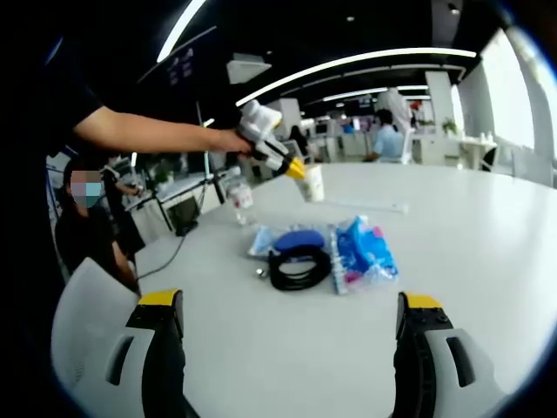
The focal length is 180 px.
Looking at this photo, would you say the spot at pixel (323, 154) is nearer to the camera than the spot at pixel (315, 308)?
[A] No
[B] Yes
A
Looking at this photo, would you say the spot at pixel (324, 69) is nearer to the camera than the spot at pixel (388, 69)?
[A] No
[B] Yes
A
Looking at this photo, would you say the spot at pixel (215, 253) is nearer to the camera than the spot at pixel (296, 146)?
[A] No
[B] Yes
B
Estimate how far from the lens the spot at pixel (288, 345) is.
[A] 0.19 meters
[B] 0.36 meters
A
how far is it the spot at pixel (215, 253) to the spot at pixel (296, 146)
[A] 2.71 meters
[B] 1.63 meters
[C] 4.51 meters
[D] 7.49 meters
A
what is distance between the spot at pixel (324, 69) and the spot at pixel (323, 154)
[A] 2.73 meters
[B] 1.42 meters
A
